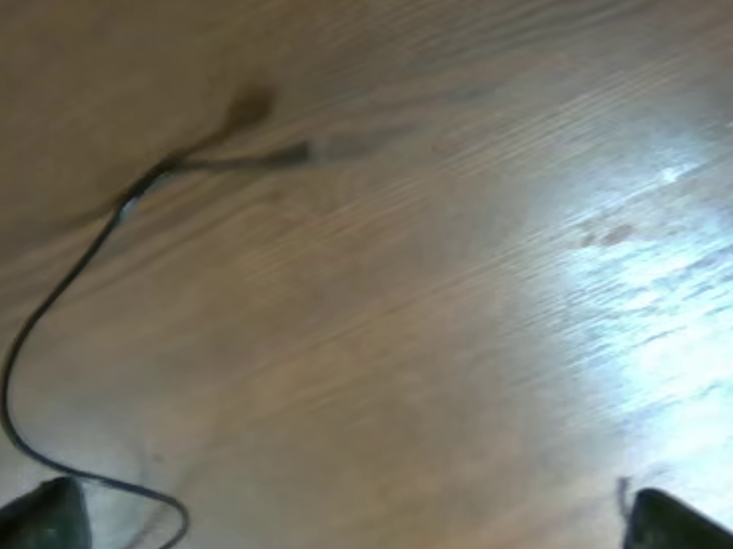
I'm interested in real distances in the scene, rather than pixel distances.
direct distance point (x=182, y=192)–point (x=60, y=212):
5.2 centimeters
point (x=510, y=300) distance from viewpoint:
30.9 centimeters
nearer item, point (x=232, y=444) vs point (x=144, y=270):
point (x=144, y=270)
point (x=182, y=192) depth value:
27.3 centimeters
camera range to point (x=60, y=212):
27.2 centimeters
est. distance point (x=252, y=260) to point (x=232, y=444):
10.3 centimeters
point (x=180, y=332) distance from viewpoint:
30.1 centimeters
